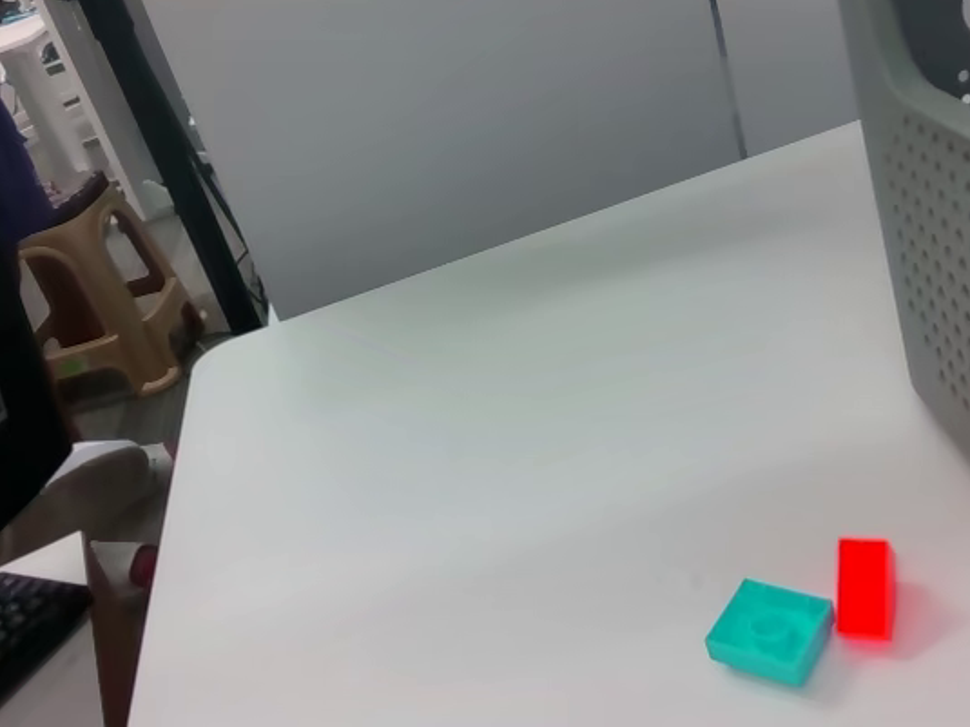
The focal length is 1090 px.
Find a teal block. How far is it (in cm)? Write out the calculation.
Location: (769, 635)
Opposite edges: (756, 675), (782, 588)
Size in pixels = √((782 − 756)² + (675 − 588)²) = 91 px
Real size ≈ 3.1 cm
Depth = focal length × real size / size in pixels = 1090 × 3.1 / 91 = 37.1 cm
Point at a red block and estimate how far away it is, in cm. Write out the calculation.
Location: (865, 590)
Opposite edges: (864, 637), (868, 541)
Size in pixels = √((868 − 864)² + (637 − 541)²) = 96 px
Real size ≈ 3.1 cm
Depth = focal length × real size / size in pixels = 1090 × 3.1 / 96 = 35.2 cm
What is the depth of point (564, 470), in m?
0.492
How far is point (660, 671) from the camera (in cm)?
37.5
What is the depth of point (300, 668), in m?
0.435
